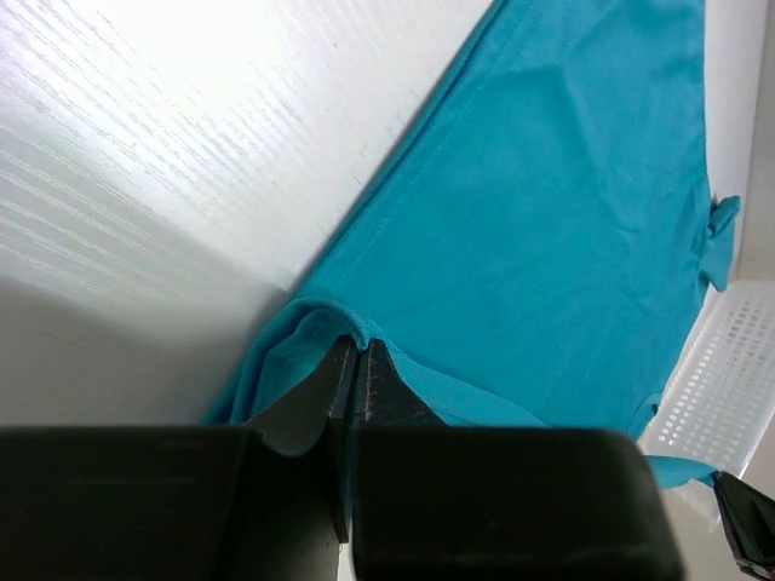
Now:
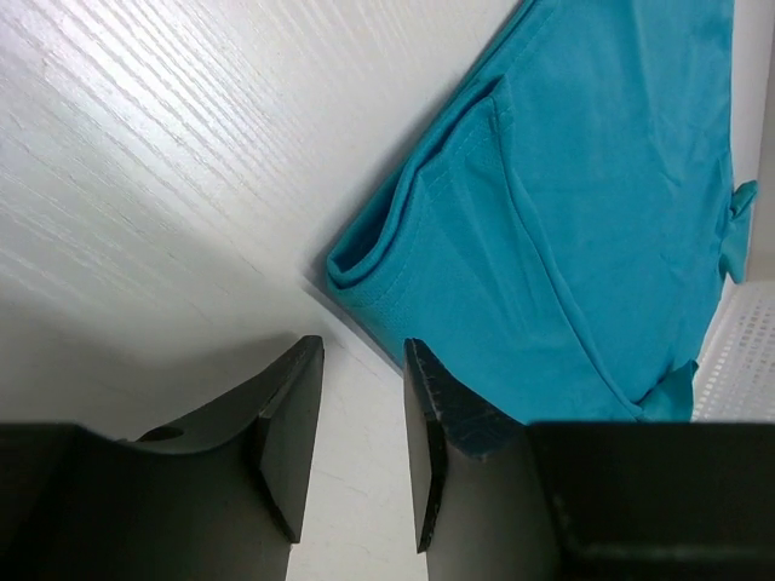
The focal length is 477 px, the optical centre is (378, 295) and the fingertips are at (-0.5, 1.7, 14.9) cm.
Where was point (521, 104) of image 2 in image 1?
[422, 223]
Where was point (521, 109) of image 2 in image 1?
[422, 229]
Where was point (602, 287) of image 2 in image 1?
[549, 348]
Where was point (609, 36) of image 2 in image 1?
[539, 117]
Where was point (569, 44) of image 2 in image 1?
[483, 145]
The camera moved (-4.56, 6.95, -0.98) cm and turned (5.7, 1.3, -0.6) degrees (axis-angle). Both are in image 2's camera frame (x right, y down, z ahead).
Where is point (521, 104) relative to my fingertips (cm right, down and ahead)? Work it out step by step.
Match in image 1: (422, 223)
Lens distortion: small
Without the rotation = (422, 223) rotated by (-5.7, -1.3, 0.6) degrees = (411, 271)
Disparity in y = 271 - 104 = 167 px
Pixels from centre = 271 - 295 = -24 px
Depth = (focal length * move down - pixels from centre * move ahead) / disparity = (477 * 6.95 - (-24) * (-0.98)) / 167 = (3315.15 - 23.52) / 167 = 3291.63 / 167 = 19.7 cm
Right of the camera = (x - centre x) * depth / focal length = (521 - 378) * 19.7 / 477 = 5.9 cm
Down from the camera = (y - centre y) * depth / focal length = (104 - 295) * 19.7 / 477 = -7.9 cm
Offset = (right, down, depth) - fingertips = (5.9, -7.9, 19.7) - (-0.5, 1.7, 14.9) = (6.4, -9.6, 4.8) cm
Would closing now pinch that exact spot? no
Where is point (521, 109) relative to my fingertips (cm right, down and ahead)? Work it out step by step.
Match in image 1: (422, 229)
Lens distortion: small
Without the rotation = (422, 229) rotated by (-5.7, -1.3, 0.6) degrees = (411, 277)
Disparity in y = 277 - 109 = 168 px
Pixels from centre = 277 - 295 = -18 px
Depth = (focal length * move down - pixels from centre * move ahead) / disparity = (477 * 6.95 - (-18) * (-0.98)) / 168 = (3315.15 - 17.64) / 168 = 3297.51 / 168 = 19.6 cm
Right of the camera = (x - centre x) * depth / focal length = (521 - 378) * 19.6 / 477 = 5.9 cm
Down from the camera = (y - centre y) * depth / focal length = (109 - 295) * 19.6 / 477 = -7.6 cm
Offset = (right, down, depth) - fingertips = (5.9, -7.6, 19.6) - (-0.5, 1.7, 14.9) = (6.4, -9.3, 4.7) cm
Would closing now pinch that exact spot? no
